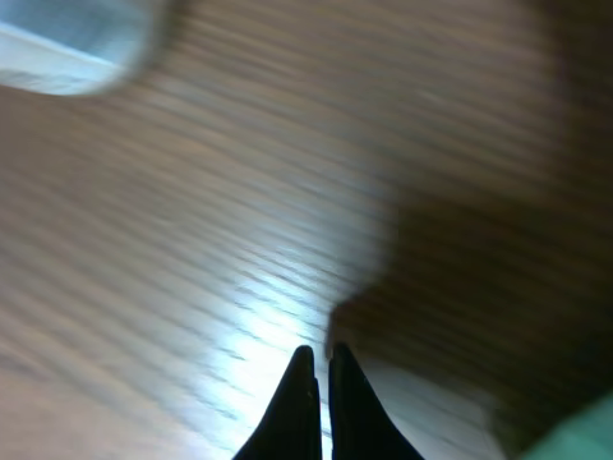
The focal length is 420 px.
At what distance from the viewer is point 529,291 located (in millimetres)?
92

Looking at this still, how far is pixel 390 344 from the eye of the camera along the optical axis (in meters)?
0.102

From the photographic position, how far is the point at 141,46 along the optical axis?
0.343 feet

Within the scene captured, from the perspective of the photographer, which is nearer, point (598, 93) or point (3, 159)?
point (598, 93)

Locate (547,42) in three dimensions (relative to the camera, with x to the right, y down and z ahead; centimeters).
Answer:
(5.1, -3.9, 8.5)

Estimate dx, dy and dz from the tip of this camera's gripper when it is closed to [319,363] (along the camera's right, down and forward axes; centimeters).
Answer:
(0.2, 0.0, 1.2)

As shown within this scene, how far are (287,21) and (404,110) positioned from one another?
1.39 inches

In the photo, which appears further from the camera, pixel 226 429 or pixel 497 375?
pixel 226 429

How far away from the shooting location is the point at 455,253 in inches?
3.75

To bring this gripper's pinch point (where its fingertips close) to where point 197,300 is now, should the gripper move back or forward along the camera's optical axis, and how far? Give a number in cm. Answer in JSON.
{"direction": "forward", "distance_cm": 1.9}

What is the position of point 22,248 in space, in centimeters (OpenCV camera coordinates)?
(-8.7, 0.6, 12.7)

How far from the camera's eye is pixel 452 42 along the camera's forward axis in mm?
90

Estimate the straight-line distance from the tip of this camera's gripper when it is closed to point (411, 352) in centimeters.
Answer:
2.5

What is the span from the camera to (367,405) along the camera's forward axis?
67 mm

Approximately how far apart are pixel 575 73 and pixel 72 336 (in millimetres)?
149

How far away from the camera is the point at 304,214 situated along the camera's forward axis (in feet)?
0.339

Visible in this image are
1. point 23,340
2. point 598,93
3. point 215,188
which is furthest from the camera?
point 23,340

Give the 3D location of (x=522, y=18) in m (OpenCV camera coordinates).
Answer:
(0.046, -0.045, 0.086)

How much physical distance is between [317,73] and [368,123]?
1.7 centimetres

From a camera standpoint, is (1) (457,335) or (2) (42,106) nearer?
(1) (457,335)

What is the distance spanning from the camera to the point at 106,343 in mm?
123

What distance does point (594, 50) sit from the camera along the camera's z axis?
83mm

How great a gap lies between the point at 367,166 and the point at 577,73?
4.8cm

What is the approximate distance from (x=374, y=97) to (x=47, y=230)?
102mm

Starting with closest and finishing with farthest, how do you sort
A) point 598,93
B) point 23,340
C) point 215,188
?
point 598,93
point 215,188
point 23,340

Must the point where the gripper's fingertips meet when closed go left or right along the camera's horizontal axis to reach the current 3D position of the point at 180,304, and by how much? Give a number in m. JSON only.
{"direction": "left", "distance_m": 0.036}
